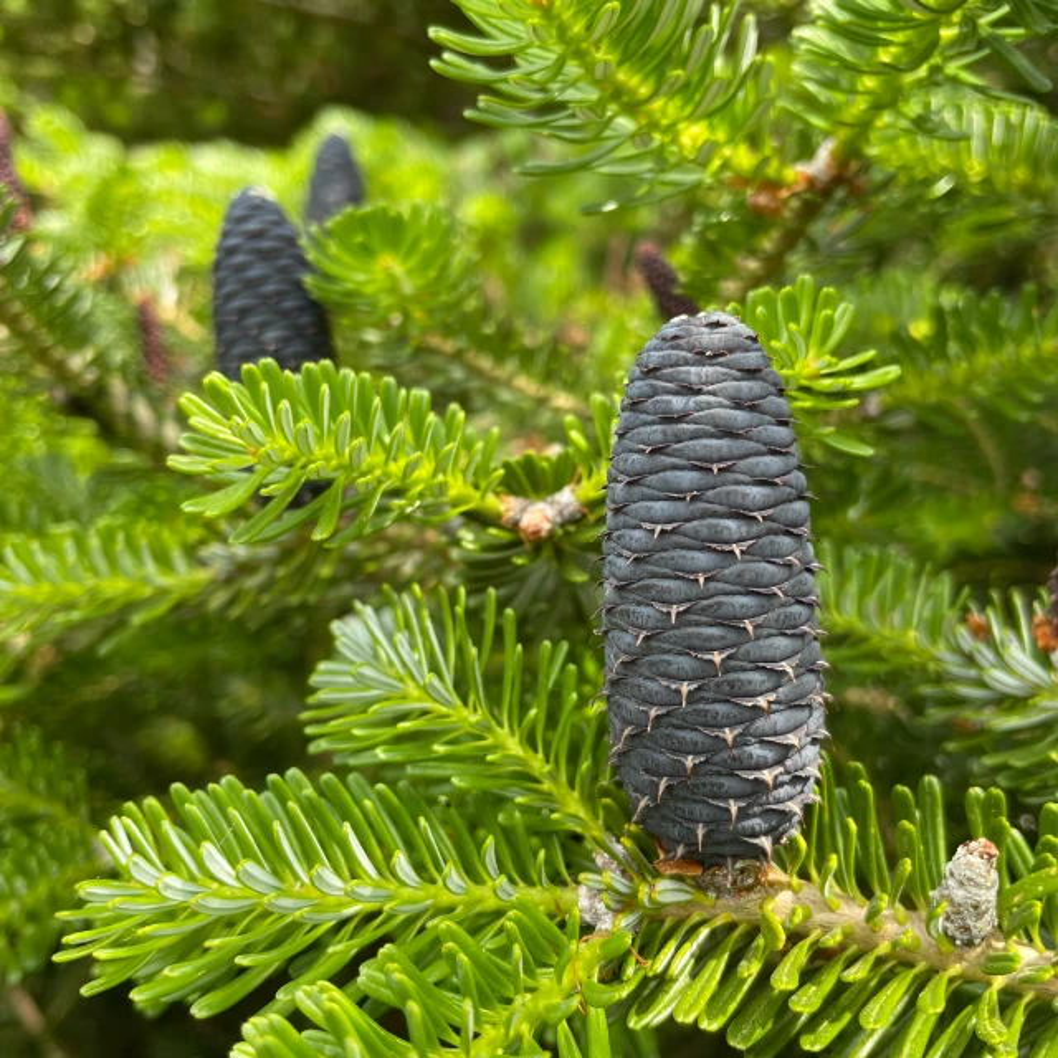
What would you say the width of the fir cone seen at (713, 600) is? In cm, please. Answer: 2.6 centimetres
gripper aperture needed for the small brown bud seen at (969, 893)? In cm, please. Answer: 0.8 centimetres
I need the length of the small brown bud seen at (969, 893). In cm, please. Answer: 1.3 centimetres
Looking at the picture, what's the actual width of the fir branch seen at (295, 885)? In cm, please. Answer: 3.0 centimetres
